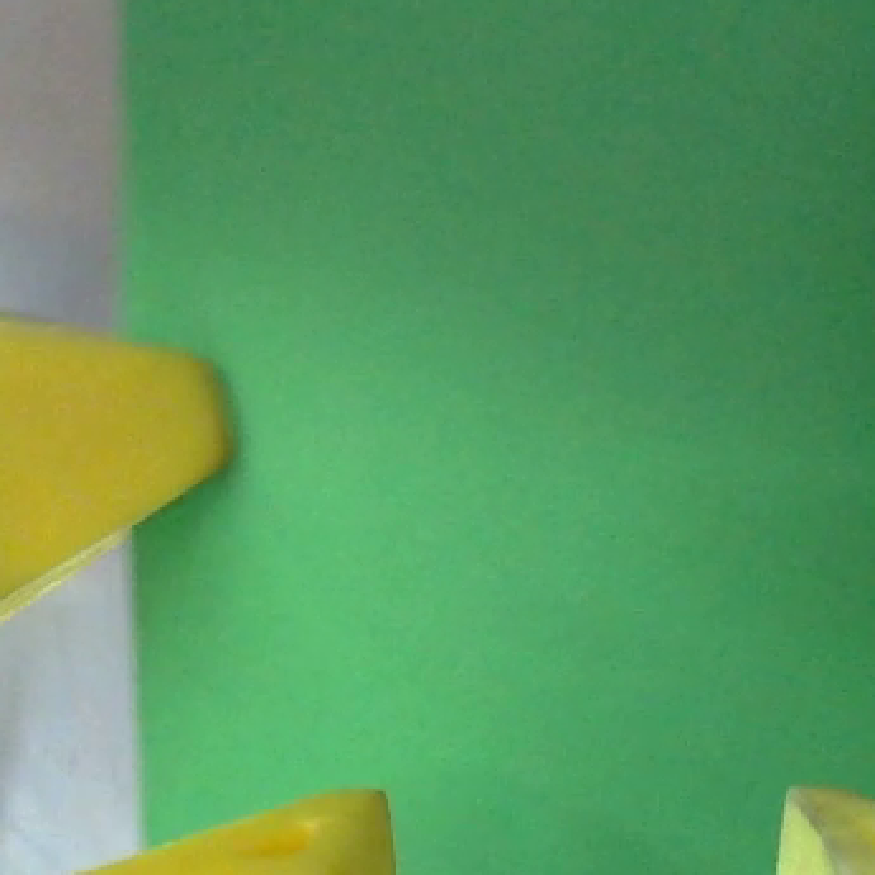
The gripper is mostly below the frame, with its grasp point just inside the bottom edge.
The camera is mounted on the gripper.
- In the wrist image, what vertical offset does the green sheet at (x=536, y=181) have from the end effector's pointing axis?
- up 4.9 cm
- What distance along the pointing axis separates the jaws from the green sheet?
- around 6.4 cm
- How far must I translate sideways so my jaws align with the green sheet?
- left 0.7 cm
